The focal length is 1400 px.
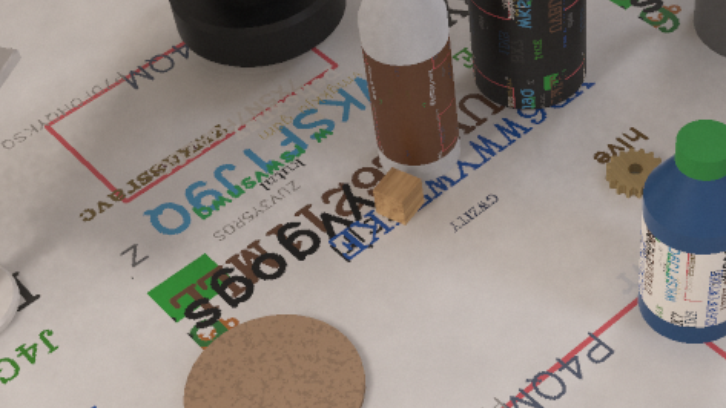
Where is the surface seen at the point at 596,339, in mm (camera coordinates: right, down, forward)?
(130, 76, 775)

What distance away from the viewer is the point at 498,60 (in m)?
0.873

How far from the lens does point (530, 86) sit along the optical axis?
881 mm

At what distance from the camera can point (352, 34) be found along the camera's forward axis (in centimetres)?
97.1

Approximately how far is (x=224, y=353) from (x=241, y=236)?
91 millimetres

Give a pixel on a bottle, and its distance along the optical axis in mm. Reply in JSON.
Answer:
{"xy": [407, 59], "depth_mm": 795}

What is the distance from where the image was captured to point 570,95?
0.899 m

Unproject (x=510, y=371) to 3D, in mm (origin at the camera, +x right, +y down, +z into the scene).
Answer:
(81, 93, 767)

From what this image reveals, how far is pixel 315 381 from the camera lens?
0.774 metres

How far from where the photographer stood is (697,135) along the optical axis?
0.692m

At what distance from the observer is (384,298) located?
813mm

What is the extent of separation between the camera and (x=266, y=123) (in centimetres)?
92.2

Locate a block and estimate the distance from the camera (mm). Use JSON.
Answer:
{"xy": [398, 195], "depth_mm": 837}
